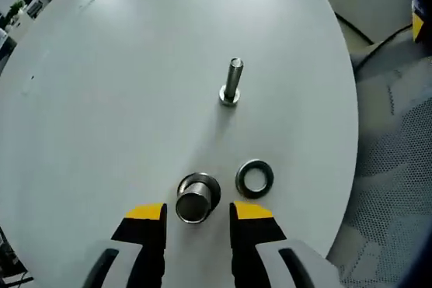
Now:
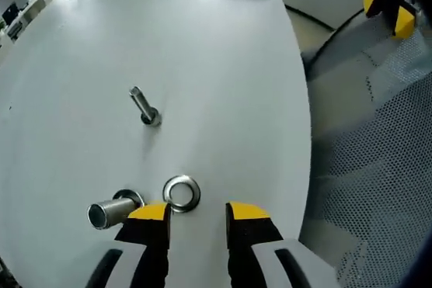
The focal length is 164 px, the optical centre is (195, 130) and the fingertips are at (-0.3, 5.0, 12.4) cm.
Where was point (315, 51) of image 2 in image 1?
[362, 56]
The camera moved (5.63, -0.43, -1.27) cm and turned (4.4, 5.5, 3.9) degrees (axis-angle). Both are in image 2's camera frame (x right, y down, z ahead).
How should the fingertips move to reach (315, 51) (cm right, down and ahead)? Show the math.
Match in image 1: (362, 56)
Lens distortion: too large to triangulate
Depth ≈ 18.7 cm
Right of the camera ≈ 19.2 cm
Down from the camera ≈ -12.6 cm
From the fingertips = (right, down, depth) - fingertips = (19.2, -12.6, 18.7) - (-0.3, 5.0, 12.4) = (19.5, -17.6, 6.3) cm
Between the fingers? no
